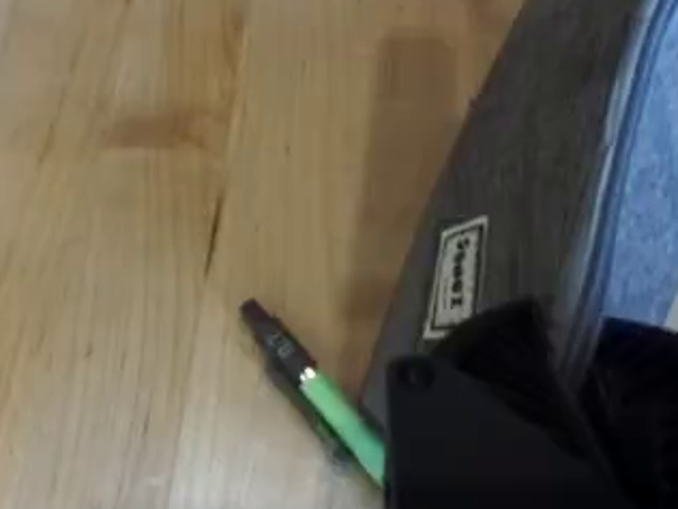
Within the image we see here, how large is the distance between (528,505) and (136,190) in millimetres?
209

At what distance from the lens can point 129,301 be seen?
27.0 cm

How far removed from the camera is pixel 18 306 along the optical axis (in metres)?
0.27

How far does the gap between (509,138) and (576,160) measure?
3.2cm

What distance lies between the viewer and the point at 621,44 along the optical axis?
0.20 m

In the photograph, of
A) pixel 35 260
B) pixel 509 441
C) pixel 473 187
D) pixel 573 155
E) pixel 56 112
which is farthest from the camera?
pixel 56 112

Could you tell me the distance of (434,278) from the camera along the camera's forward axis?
0.23 m

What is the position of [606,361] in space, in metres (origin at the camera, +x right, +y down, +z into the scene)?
(0.059, 0.024, 0.168)

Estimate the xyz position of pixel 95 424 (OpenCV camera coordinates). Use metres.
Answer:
(-0.078, 0.054, 0.252)

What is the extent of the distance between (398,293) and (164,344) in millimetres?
82

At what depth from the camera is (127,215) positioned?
284 mm

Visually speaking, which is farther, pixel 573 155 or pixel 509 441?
pixel 573 155

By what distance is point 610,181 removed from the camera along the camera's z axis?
191 millimetres

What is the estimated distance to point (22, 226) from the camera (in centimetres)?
28.0

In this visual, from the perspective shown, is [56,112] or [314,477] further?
[56,112]

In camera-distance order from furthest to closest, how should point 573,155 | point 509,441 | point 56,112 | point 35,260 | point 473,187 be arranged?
point 56,112, point 35,260, point 473,187, point 573,155, point 509,441

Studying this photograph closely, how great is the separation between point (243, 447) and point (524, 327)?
4.69 inches

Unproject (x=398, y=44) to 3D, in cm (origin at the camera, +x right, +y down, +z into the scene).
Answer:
(2.4, -8.6, 32.3)

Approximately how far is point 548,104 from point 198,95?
0.14 meters

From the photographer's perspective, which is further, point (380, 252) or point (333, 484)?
point (380, 252)

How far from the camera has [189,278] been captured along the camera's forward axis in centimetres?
27.4

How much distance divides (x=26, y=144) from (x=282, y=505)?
6.35 inches

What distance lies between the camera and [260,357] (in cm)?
26.3
